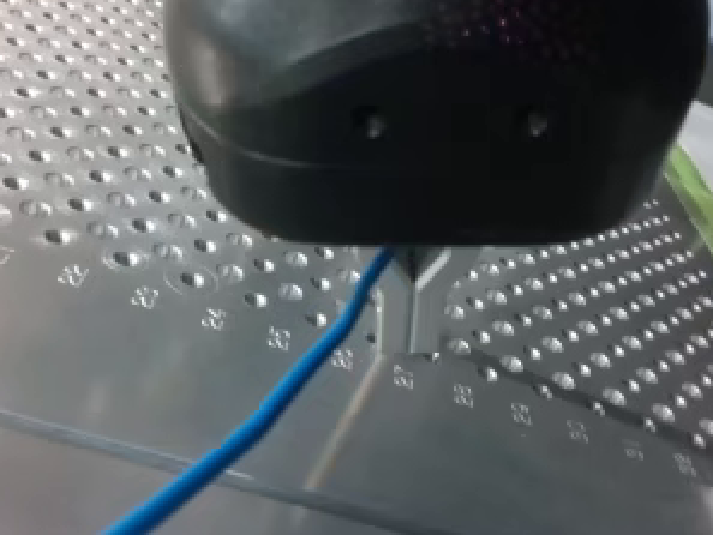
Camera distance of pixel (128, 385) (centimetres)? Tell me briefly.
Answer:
Seen from the camera, pixel (128, 385) lies at a depth of 17.8cm.
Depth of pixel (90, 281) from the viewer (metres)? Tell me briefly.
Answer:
Pixel (90, 281) sits 0.203m from the camera.
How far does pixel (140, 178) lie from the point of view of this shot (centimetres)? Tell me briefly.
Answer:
Pixel (140, 178) sits 26.0cm from the camera.
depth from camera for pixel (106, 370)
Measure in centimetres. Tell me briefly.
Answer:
The camera sees pixel (106, 370) at a depth of 17.9cm.
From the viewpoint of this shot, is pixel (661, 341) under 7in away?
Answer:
No.
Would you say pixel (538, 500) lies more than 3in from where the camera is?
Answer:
Yes.
